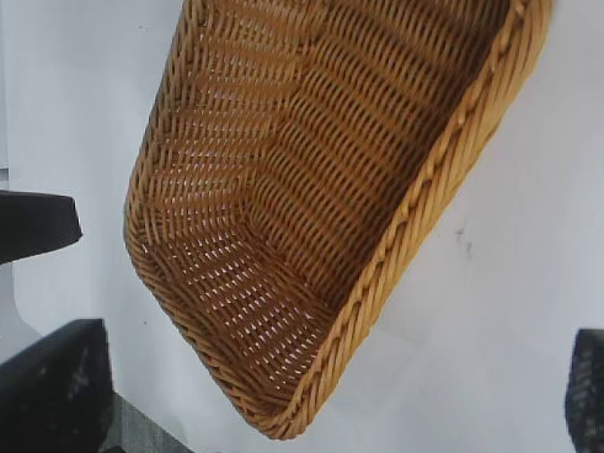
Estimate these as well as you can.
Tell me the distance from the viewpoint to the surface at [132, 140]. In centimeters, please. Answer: 53.5cm
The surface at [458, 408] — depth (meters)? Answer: 0.351m
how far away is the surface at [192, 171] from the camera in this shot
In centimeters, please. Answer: 41.3cm
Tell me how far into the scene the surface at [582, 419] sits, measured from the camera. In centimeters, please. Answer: 11.4cm
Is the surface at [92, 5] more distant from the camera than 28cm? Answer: Yes
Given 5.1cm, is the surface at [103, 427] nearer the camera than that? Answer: No
